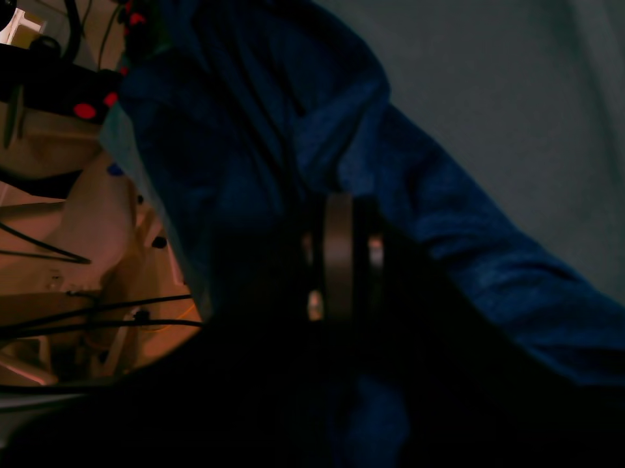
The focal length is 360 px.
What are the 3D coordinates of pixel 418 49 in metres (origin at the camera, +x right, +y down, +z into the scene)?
(0.060, -0.104, 0.196)

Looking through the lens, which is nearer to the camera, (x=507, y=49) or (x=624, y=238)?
(x=624, y=238)

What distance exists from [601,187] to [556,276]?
4.0cm

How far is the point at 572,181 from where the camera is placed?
0.133m

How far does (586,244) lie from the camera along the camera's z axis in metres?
0.126

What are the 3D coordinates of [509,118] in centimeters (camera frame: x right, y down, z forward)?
(9.0, -5.3, 15.5)

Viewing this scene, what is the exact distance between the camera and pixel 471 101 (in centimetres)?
16.9

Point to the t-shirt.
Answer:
(455, 214)

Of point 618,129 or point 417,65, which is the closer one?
point 618,129

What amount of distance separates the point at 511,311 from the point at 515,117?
89mm

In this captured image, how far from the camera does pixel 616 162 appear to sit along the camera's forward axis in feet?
0.407

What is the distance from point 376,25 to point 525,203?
0.490 ft

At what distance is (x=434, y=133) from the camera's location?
0.588ft

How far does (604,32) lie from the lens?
0.132 meters

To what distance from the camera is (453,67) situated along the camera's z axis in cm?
17.9

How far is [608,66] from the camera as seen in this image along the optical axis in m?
0.130

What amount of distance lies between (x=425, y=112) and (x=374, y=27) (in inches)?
3.01
